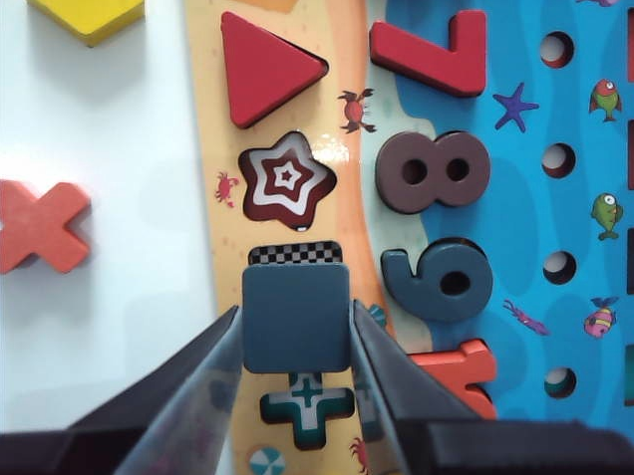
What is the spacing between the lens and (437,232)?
0.536 ft

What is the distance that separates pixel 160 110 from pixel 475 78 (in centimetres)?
10.7

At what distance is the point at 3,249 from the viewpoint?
5.43 inches

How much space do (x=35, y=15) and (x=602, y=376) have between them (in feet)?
0.775

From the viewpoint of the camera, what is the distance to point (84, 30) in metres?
0.141

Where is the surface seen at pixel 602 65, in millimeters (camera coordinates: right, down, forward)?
(100, -61, 159)

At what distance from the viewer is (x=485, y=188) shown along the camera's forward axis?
0.155m

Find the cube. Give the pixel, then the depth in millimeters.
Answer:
(295, 318), 134 millimeters

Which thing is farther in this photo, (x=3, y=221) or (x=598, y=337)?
(x=598, y=337)

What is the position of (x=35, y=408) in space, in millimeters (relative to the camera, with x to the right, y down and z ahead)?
(-95, 58, 155)

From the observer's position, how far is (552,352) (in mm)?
170

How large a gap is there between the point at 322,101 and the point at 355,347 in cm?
8.7

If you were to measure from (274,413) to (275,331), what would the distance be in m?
0.055

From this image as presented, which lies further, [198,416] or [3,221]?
[3,221]

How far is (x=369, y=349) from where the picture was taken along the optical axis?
106 mm

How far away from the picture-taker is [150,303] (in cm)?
16.2

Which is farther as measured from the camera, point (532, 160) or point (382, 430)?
point (532, 160)

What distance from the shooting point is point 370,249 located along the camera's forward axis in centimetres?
16.4
